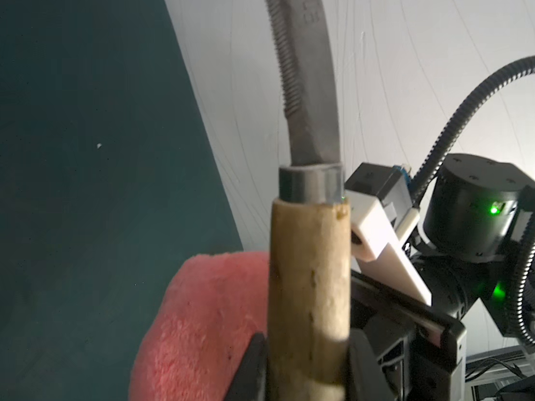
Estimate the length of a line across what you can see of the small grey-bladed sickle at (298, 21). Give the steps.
Real size ≈ 1.1 cm
Endpoints: (272, 28), (324, 16)
Apparent size = √((324 − 272)² + (28 − 16)²) = 53 px
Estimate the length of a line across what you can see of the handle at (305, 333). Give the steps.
Real size ≈ 1.7 cm
Endpoints: (268, 333), (348, 335)
Apparent size = √((348 − 268)² + (335 − 333)²) = 80 px
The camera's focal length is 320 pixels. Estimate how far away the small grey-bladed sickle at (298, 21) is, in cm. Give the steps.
Distance = focal length × real size / apparent size = 320 × 1.1 / 53 = 6.6 cm
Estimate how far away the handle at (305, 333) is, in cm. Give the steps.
Distance = focal length × real size / apparent size = 320 × 1.7 / 80 = 6.8 cm
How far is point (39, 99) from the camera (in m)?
0.238
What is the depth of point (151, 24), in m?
0.439
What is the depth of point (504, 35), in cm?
54.0
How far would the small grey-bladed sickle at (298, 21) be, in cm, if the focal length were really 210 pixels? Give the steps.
Distance = focal length × real size / apparent size = 210 × 1.1 / 53 = 4.4 cm
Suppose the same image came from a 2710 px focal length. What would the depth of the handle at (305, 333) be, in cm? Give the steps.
Distance = focal length × real size / apparent size = 2710 × 1.7 / 80 = 57.6 cm
